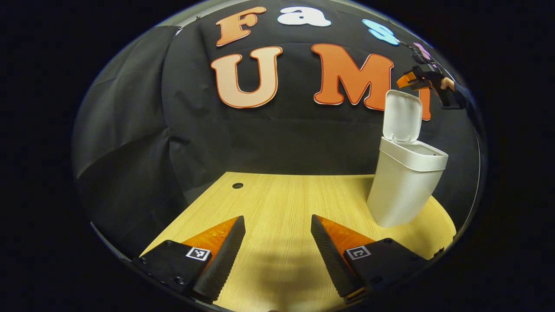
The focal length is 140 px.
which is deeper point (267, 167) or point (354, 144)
point (267, 167)
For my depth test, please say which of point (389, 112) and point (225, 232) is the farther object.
point (389, 112)
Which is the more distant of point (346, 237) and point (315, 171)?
point (315, 171)
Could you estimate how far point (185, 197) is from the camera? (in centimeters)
63.1 centimeters
